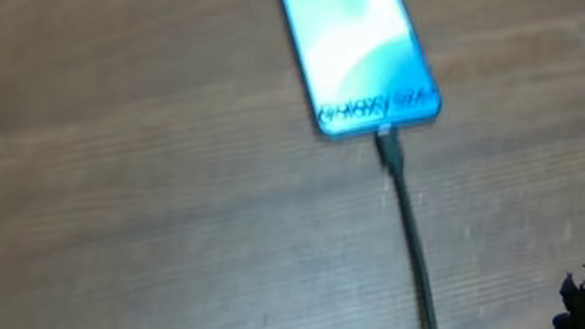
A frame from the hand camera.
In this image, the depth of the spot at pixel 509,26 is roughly 38.7cm.
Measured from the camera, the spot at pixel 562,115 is 36.1cm away.
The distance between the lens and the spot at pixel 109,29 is 37.1cm.
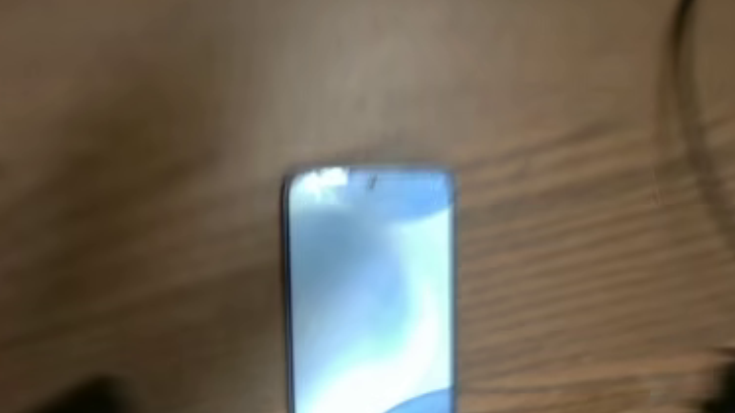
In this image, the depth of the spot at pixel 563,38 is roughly 29.6cm.
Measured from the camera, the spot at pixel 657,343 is 32.2cm away.
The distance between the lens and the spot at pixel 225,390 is 28.7cm.
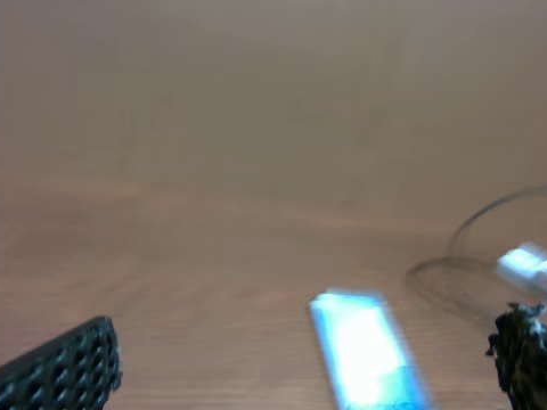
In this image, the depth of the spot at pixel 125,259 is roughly 41.7cm.
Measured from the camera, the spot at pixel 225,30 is 53.2cm away.
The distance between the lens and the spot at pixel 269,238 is 51.1cm.
